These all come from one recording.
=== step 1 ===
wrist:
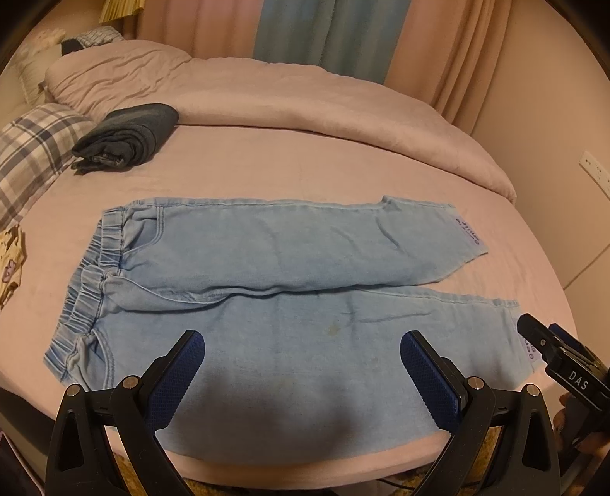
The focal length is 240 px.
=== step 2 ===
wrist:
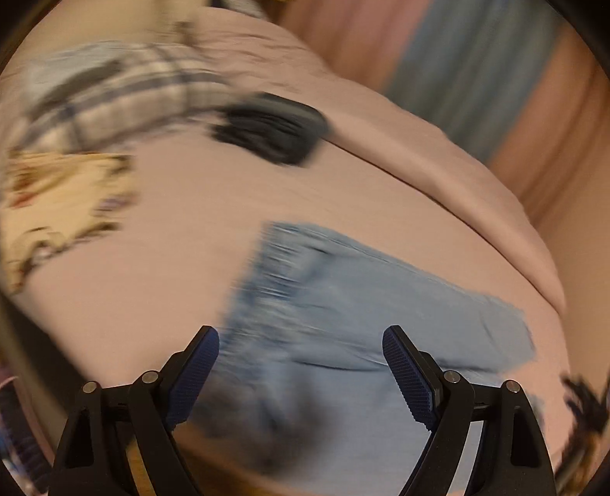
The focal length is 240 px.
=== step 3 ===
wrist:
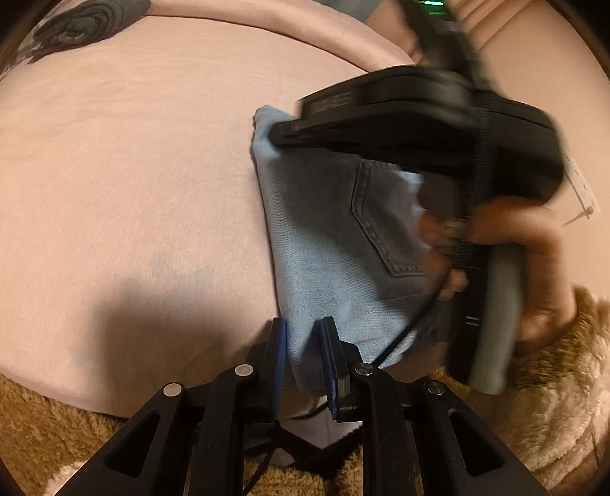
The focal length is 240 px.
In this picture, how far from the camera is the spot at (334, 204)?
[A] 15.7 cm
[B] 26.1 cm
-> [A] 15.7 cm
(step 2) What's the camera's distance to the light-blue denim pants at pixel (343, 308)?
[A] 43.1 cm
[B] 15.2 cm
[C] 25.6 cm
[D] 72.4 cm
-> [C] 25.6 cm
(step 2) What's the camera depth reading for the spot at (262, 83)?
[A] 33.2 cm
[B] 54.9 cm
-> [B] 54.9 cm
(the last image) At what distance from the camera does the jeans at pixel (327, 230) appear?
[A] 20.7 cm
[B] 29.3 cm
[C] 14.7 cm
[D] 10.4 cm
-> [C] 14.7 cm
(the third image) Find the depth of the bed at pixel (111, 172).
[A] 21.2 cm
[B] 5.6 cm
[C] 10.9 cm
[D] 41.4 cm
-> [C] 10.9 cm
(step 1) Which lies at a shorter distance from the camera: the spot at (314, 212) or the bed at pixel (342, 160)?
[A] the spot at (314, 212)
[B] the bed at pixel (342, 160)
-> [A] the spot at (314, 212)
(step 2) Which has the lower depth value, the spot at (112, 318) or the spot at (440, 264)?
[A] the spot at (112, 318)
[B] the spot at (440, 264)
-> [A] the spot at (112, 318)
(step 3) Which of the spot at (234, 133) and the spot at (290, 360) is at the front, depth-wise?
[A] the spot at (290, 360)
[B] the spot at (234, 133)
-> [A] the spot at (290, 360)
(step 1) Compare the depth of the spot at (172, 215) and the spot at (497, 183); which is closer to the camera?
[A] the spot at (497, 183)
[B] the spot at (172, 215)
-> [B] the spot at (172, 215)
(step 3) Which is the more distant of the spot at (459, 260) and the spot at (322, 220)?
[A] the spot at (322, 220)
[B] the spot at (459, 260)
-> [A] the spot at (322, 220)
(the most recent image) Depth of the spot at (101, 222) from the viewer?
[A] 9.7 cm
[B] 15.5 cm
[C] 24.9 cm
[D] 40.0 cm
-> [A] 9.7 cm
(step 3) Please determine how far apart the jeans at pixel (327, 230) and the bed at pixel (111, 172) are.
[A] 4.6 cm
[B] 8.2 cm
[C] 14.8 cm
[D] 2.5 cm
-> [C] 14.8 cm
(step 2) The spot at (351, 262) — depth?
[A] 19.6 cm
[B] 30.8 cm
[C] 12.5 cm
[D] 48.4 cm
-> [B] 30.8 cm
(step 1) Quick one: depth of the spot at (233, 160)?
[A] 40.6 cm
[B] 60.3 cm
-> [A] 40.6 cm
